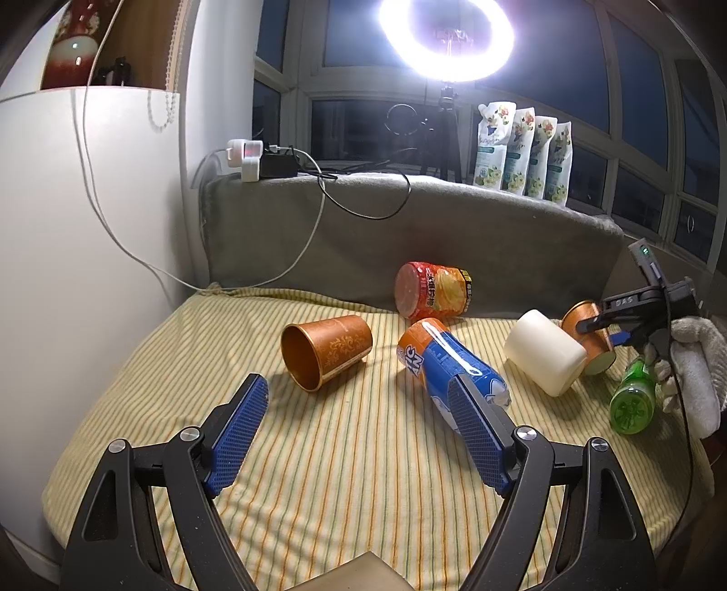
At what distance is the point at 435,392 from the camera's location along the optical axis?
0.245 meters

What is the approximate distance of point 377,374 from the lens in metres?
0.313

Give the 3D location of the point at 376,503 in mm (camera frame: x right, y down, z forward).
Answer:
(15, 156, 176)

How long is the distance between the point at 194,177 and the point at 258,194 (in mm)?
172

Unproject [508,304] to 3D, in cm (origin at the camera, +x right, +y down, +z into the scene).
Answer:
(28.0, 0.3, 46.7)

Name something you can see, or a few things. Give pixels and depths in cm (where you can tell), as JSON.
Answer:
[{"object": "green bottle", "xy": [631, 400]}, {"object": "blue-orange bottle", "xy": [450, 367], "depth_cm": 24.3}, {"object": "red snack canister", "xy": [431, 295], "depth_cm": 37.2}, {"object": "grey cushion wall", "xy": [454, 235], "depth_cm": 42.7}]

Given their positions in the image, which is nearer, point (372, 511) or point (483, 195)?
point (372, 511)

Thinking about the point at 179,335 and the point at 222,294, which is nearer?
the point at 179,335

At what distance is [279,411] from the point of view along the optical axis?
25.8 centimetres

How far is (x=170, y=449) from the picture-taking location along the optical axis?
6.1cm

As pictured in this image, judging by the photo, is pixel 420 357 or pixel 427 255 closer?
pixel 420 357

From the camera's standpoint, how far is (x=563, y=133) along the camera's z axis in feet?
1.475

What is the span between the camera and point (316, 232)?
17.27 inches

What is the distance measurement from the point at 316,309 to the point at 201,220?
0.885 feet

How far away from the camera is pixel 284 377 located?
0.300 m

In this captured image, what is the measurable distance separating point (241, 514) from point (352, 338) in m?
0.204

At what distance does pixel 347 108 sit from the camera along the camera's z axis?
98.7 centimetres

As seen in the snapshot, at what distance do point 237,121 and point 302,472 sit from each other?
0.740 m
